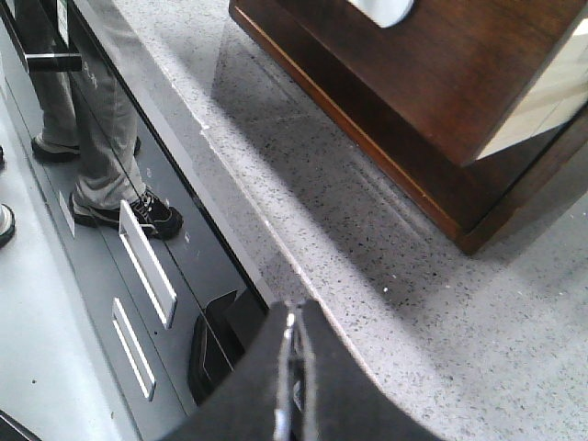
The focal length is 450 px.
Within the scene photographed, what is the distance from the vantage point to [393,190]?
1.176 ft

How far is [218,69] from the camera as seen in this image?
397mm

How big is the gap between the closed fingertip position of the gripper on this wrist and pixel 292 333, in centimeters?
2.4

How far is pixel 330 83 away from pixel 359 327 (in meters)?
0.220

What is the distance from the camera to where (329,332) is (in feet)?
0.308

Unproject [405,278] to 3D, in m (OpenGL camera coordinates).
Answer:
(0.071, -0.045, -0.296)

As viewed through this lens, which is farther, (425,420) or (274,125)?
(274,125)

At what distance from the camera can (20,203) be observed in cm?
128.0

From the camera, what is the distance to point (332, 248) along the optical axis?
0.294 metres

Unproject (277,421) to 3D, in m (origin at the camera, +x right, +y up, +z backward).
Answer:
(-0.003, -0.030, -0.065)

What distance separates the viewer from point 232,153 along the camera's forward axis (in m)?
0.327

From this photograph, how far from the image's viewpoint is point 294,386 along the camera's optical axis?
98 mm

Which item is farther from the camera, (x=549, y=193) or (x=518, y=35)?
(x=549, y=193)

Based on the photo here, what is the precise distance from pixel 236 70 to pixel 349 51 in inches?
7.95

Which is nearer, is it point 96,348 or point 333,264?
point 333,264

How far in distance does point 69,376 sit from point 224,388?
1.112m

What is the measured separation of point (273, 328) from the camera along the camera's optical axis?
0.315 feet

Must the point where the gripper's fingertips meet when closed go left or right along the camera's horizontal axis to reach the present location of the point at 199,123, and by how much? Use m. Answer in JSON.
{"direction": "left", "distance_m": 0.074}

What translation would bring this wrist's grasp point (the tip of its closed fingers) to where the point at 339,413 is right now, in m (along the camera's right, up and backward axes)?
(0.006, 0.002, 0.050)

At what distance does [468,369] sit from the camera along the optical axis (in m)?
0.263

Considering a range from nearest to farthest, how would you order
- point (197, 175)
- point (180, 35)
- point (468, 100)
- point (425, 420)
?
point (468, 100), point (425, 420), point (197, 175), point (180, 35)

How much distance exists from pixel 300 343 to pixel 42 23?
2.654 feet

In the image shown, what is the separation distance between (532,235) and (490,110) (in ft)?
0.780

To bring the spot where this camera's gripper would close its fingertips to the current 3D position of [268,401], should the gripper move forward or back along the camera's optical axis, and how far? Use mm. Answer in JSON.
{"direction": "back", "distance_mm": 46}

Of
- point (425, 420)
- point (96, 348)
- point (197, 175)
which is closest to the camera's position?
point (425, 420)

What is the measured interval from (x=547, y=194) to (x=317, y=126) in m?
0.182

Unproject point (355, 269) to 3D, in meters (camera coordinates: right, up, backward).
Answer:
(0.037, -0.038, -0.288)
